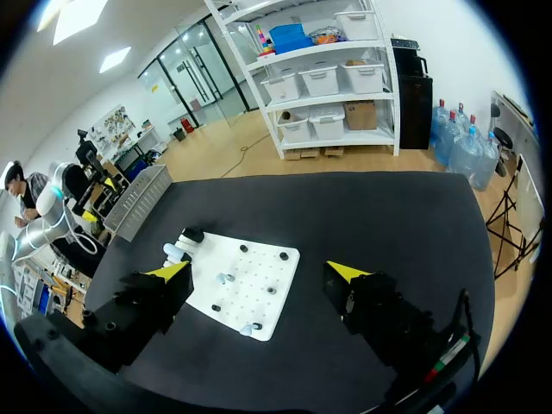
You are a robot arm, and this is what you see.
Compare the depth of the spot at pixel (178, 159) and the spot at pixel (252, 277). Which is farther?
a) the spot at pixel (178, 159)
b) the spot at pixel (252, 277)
a) the spot at pixel (178, 159)
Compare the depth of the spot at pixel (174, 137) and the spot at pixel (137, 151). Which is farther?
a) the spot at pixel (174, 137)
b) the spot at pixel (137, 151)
a) the spot at pixel (174, 137)
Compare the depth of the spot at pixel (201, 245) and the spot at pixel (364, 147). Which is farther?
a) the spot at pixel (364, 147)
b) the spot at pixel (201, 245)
a) the spot at pixel (364, 147)
